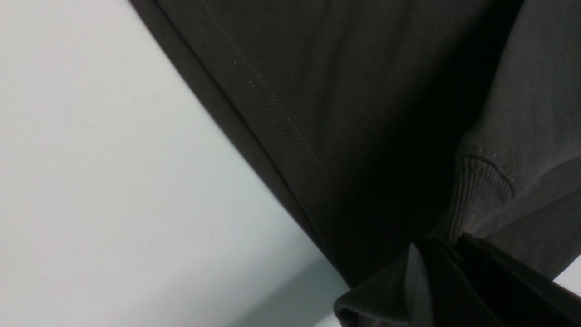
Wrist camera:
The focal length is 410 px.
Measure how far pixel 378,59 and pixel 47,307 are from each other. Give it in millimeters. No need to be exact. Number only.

224

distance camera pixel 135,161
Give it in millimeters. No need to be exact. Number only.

220

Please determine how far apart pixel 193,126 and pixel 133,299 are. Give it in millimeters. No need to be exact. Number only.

98

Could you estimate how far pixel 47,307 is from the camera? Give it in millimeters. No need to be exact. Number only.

214

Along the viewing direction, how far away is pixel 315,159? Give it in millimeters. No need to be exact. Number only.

234

